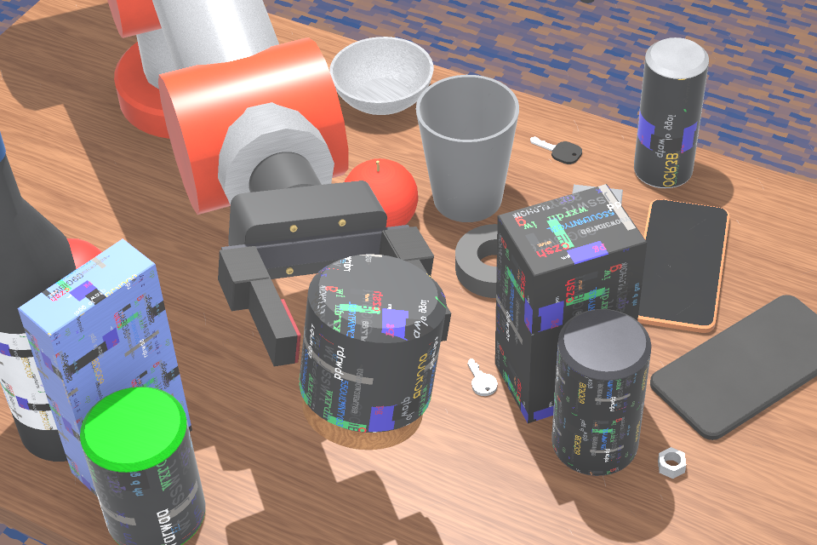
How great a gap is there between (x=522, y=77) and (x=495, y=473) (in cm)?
157.1

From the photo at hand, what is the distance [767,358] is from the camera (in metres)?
1.193

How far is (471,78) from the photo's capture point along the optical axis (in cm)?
129.3

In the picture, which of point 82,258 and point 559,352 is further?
point 82,258

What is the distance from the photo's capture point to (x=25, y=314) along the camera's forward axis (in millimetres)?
1005

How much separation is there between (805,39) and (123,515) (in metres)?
1.939

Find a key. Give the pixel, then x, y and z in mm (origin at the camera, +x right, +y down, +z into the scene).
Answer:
(561, 151), at (140, -111, 1376)

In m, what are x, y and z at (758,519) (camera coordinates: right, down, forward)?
(0.257, 0.181, 1.100)

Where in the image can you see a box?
(100,341)

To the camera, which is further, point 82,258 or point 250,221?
point 82,258

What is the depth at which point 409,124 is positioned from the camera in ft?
4.634

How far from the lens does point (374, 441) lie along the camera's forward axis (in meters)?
0.920

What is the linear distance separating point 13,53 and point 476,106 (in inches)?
19.77

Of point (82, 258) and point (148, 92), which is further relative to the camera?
point (148, 92)

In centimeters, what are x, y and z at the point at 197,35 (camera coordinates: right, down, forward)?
(-15.6, -17.5, 110.9)

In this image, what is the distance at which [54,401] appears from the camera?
1072 mm

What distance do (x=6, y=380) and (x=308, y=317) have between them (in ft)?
1.025

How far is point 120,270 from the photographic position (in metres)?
1.030

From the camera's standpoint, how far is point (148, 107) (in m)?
1.388
